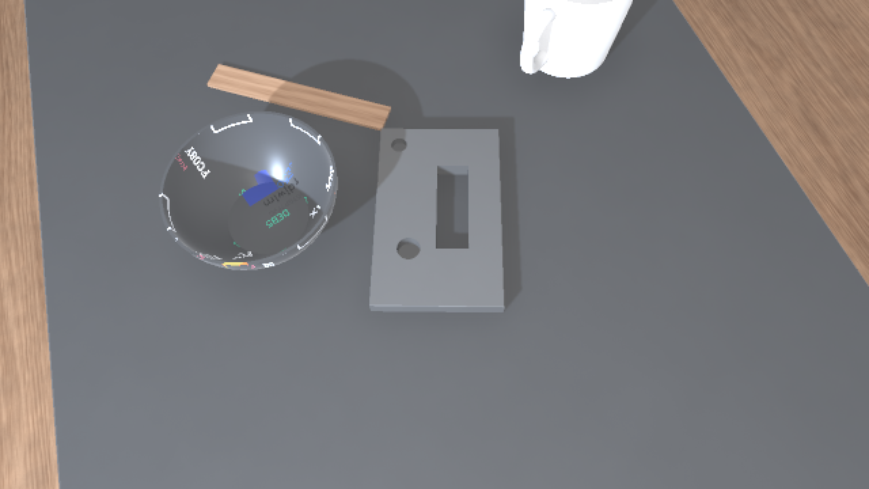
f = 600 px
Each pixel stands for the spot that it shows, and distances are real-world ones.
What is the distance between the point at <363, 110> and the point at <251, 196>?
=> 108 millimeters.
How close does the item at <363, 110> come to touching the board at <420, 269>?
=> 5 millimeters.
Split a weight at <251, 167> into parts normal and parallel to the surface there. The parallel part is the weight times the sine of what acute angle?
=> 50°.
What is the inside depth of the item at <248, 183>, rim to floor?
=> 48 millimeters.
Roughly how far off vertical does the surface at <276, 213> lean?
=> 90°.
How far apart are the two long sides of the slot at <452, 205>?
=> 22 millimeters.
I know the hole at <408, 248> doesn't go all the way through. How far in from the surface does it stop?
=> 9 millimeters.
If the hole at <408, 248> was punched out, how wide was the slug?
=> 16 millimeters.
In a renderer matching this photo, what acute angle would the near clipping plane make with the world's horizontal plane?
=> 24°.
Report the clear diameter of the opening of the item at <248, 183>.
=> 110 millimeters.
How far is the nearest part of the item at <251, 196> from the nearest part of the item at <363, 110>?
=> 51 millimeters.
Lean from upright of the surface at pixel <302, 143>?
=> 23°.
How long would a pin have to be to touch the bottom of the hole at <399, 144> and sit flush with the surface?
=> 6 millimeters.
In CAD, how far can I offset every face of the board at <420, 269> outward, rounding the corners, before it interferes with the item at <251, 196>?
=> 32 millimeters.
